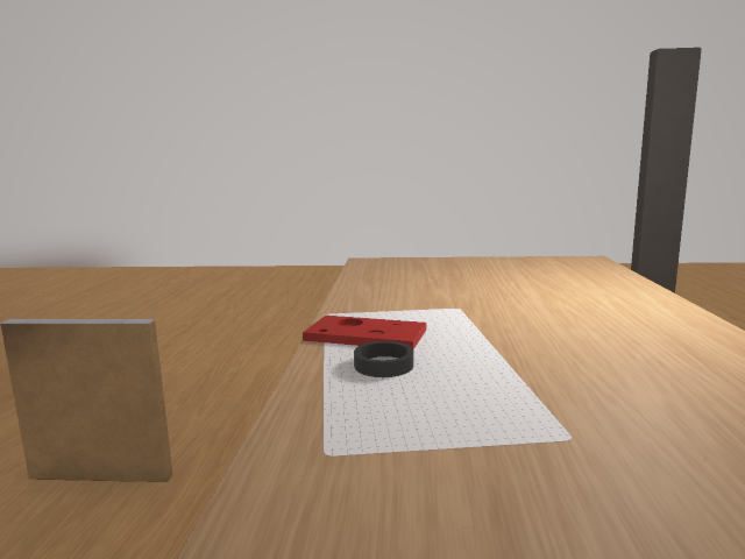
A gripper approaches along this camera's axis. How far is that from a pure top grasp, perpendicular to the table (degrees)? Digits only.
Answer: 77
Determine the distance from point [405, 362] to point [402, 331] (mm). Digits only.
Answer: 153
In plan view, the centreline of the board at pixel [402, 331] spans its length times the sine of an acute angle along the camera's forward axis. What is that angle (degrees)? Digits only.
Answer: 17
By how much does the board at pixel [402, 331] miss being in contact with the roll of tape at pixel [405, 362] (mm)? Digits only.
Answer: 29
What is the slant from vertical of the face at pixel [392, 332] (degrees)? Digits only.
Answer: 90
